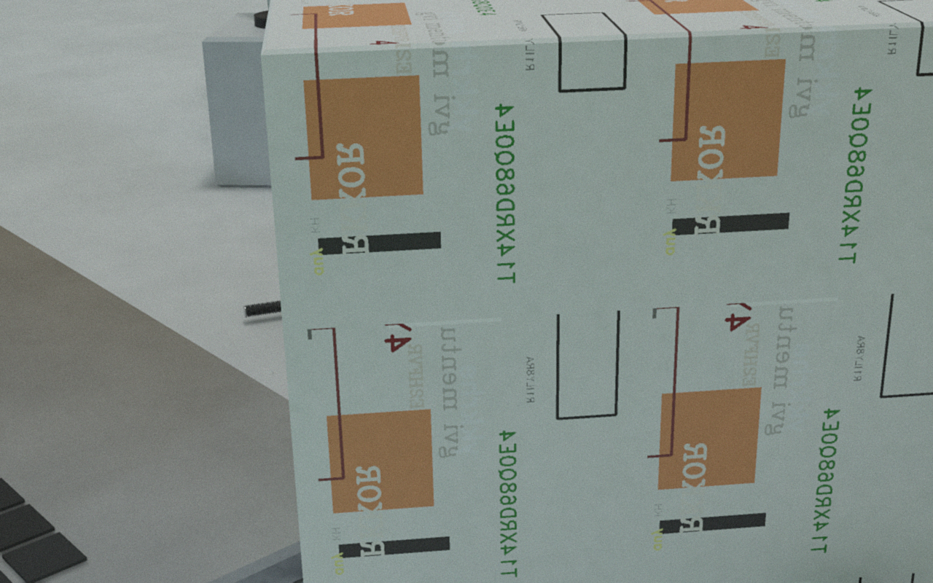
The distance separating the surface at (293,524) and the surface at (377,91) is roughly 16 cm.
Between the surface at (293,524) and the surface at (389,310), the one that comes first in depth is the surface at (389,310).
Of the surface at (255,466) and the surface at (293,356), the more remote from the camera is the surface at (255,466).
The depth at the surface at (592,71) is 24 cm.
The range from the camera to the surface at (662,331) is 27 cm.
